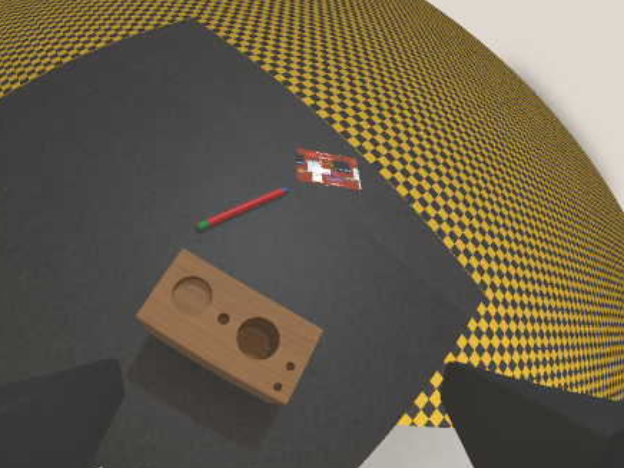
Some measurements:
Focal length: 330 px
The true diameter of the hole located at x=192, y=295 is 3.1 centimeters.
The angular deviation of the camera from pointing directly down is 33°.
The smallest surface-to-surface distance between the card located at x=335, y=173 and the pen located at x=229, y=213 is 2.0 centimeters.
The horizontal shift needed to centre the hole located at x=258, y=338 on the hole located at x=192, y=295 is 5.9 centimeters.
